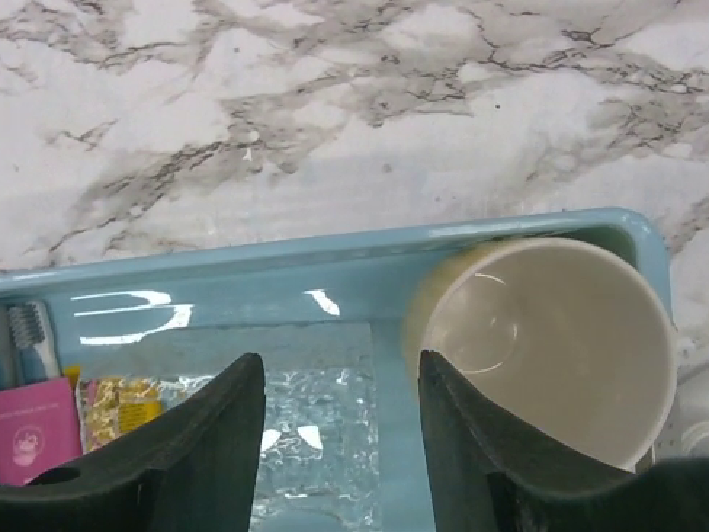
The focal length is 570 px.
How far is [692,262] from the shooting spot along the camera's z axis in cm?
27.1

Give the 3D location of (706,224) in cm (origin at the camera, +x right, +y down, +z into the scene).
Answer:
(17.0, -2.0, 27.0)

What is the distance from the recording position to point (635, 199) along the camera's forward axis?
27.0cm

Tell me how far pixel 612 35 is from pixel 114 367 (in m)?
0.28

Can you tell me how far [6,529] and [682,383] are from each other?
0.978ft

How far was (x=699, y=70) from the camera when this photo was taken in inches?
10.55

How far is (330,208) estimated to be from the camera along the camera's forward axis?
27.3cm

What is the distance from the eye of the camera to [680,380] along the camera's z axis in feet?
0.90

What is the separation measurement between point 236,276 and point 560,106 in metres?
0.17

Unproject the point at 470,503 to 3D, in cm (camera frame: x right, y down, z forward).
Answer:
(1.6, 3.3, 7.6)

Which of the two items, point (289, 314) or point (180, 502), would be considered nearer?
point (180, 502)

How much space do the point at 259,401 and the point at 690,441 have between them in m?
0.18

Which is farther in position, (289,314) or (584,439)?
(289,314)

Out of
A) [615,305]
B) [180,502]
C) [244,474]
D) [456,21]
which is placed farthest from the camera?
[456,21]

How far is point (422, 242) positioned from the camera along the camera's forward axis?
189 mm

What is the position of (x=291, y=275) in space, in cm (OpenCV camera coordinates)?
(-3.0, 0.5, 27.2)

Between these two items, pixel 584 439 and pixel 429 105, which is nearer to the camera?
pixel 584 439

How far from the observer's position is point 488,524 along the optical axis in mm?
64

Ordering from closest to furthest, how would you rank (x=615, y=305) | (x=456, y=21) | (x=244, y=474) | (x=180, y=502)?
(x=180, y=502) → (x=244, y=474) → (x=615, y=305) → (x=456, y=21)

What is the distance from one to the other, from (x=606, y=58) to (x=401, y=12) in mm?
99

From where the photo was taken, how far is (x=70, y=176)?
0.27 meters

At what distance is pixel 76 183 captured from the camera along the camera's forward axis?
0.27 meters

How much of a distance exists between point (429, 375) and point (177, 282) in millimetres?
179
